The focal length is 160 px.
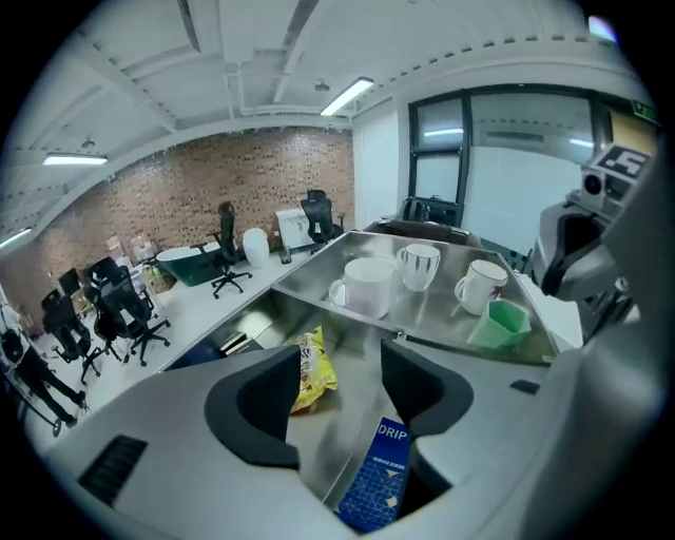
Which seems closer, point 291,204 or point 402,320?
point 402,320

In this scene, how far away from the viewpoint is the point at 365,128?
2.526 meters

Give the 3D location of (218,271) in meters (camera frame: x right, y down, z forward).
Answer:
(-1.886, 0.063, 2.154)

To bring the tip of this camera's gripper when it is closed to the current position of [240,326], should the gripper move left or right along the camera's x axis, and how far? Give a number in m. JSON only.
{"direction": "left", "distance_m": 0.169}

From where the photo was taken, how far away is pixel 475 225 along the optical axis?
1785 mm

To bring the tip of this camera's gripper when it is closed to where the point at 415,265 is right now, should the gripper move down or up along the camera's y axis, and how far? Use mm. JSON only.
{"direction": "up", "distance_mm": 58}

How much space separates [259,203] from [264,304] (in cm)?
306.3

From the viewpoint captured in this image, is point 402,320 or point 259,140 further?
point 259,140

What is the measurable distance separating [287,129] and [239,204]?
1.658 metres

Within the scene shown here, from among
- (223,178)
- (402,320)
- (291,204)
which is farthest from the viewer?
(291,204)

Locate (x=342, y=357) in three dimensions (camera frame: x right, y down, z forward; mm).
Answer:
(5, 140, 230)

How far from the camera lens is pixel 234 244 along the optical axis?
6.440ft

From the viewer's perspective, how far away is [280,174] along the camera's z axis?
2.647m

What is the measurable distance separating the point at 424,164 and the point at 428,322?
2.896m

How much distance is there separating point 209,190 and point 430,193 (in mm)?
3760

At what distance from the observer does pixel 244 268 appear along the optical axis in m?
2.551

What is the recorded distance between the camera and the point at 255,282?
7.294 feet

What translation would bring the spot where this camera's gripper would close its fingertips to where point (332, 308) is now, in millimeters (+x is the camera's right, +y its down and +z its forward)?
(-17, 4, 110)

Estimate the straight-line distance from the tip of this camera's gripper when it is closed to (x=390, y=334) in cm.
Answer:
9.3

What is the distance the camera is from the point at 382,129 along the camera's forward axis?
7.254 feet

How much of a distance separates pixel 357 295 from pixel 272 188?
3.145 metres

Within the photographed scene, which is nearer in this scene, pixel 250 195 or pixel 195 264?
pixel 195 264

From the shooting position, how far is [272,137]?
2283 mm

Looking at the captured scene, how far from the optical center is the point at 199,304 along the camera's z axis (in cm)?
177.6

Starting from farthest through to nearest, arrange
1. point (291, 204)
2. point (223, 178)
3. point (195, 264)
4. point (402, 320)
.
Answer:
point (291, 204), point (223, 178), point (195, 264), point (402, 320)

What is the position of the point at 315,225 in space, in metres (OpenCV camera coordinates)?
(-0.364, -0.661, 2.416)

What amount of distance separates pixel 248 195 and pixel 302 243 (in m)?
1.345
